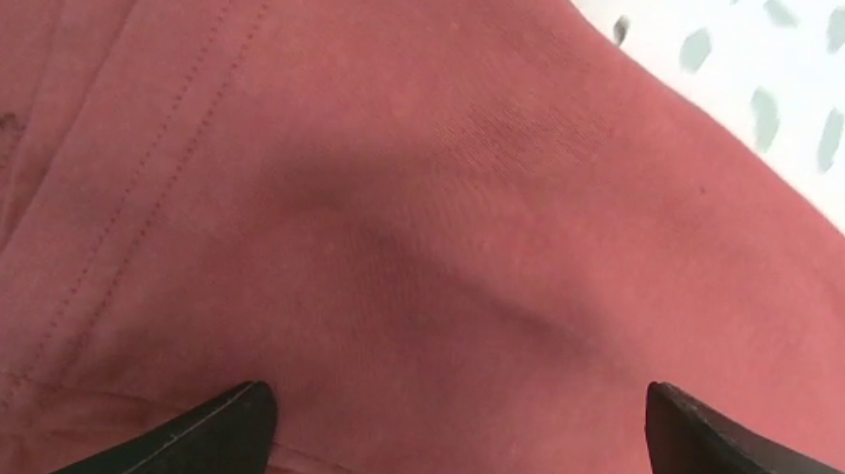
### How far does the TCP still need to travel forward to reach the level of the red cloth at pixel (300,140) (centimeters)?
3.4 centimeters

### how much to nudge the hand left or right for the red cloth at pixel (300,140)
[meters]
Left 0.032 meters

